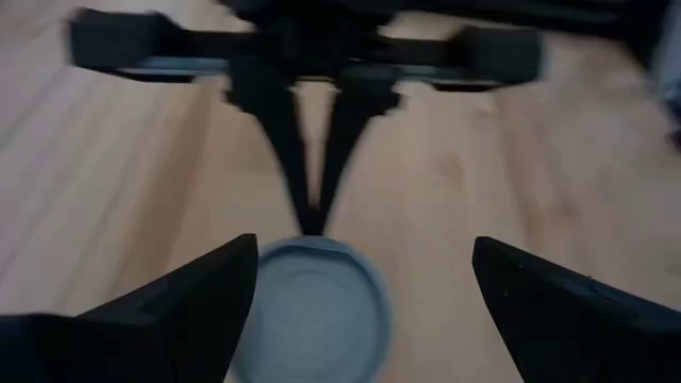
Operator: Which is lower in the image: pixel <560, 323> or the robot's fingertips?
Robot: pixel <560, 323>
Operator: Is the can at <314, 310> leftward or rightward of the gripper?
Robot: left
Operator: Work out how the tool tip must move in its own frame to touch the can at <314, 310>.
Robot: left: 0.8 inches, down: 1.3 inches, forward: 0.6 inches
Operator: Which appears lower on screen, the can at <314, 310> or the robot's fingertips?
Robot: the can at <314, 310>
